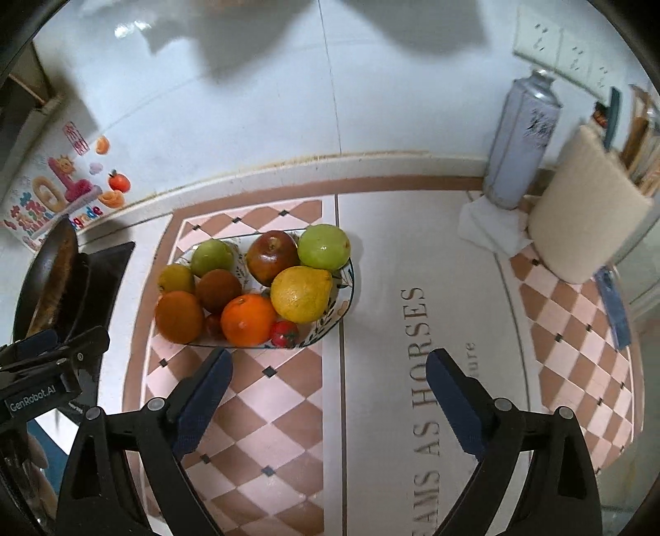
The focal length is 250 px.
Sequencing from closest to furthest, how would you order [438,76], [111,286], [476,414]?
[476,414] < [438,76] < [111,286]

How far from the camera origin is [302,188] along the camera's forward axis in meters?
0.406

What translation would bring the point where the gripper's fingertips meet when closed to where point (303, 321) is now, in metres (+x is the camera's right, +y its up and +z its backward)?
(-0.025, -0.005, -0.121)

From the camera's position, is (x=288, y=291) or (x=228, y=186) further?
(x=228, y=186)

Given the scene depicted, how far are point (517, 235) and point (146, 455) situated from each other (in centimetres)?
44.2

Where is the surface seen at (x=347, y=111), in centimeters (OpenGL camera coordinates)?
(2.8, 23.9, -30.2)

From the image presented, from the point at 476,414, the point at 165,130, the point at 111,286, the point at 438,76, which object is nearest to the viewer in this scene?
the point at 476,414

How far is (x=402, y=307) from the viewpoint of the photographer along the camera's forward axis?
0.947 feet

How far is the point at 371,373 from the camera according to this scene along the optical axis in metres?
0.258

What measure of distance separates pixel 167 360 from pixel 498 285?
46.0 centimetres

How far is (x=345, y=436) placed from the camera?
0.749 ft

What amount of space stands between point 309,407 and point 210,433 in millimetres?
129

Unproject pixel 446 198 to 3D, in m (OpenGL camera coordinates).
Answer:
(0.192, 0.132, -0.363)

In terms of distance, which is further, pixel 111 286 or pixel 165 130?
pixel 111 286

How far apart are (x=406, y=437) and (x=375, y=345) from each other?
0.359 ft

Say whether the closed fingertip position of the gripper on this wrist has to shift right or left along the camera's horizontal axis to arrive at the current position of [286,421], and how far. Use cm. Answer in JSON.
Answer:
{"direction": "left", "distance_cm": 4.6}

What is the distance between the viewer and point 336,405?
0.808 ft

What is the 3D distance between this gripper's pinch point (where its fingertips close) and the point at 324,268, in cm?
14.6

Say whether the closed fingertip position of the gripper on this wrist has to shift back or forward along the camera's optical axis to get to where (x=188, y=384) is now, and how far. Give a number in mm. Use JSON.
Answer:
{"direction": "back", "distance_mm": 49}

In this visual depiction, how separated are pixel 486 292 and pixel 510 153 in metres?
0.206

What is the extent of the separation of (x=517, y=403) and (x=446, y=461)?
106 mm

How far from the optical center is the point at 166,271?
0.928ft

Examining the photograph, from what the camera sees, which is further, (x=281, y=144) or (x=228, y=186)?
(x=228, y=186)

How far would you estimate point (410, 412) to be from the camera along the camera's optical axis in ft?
0.758

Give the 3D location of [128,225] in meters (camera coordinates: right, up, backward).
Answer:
(-0.466, 0.127, -0.452)

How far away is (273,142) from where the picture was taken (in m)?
0.347

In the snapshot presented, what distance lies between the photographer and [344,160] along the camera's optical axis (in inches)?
14.57
